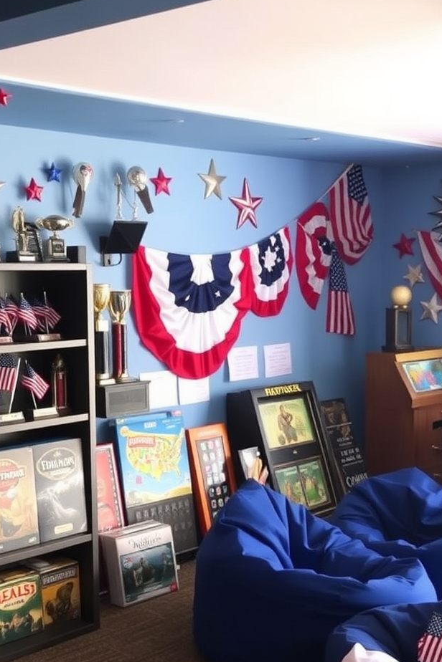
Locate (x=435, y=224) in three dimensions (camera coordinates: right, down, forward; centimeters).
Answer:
(150, -74, 665)

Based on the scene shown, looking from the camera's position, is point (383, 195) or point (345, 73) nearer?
point (345, 73)

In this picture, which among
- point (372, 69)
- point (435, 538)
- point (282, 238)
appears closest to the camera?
point (372, 69)

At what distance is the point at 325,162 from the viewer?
637cm

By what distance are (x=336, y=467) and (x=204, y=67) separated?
3.28 meters

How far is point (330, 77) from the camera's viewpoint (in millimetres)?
3828

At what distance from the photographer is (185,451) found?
527 cm

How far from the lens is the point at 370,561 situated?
4.03 m

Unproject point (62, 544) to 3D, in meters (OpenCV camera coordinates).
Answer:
(-0.71, 0.96, 4.13)

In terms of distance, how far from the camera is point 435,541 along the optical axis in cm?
430

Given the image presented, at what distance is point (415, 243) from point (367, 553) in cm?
317

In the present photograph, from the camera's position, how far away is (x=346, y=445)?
6.25m

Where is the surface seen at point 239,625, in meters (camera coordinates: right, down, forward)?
(0.07, 1.17, 3.68)

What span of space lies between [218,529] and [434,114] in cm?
236

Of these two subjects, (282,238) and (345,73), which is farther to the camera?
(282,238)

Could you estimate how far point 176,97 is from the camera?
4.07 metres

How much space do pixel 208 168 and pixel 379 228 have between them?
6.09 ft

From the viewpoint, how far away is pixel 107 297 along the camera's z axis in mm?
4777

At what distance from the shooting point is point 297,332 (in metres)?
6.19

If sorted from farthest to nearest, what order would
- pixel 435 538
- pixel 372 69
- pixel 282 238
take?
1. pixel 282 238
2. pixel 435 538
3. pixel 372 69

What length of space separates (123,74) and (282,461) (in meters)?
2.87

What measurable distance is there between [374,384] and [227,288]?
4.57 feet
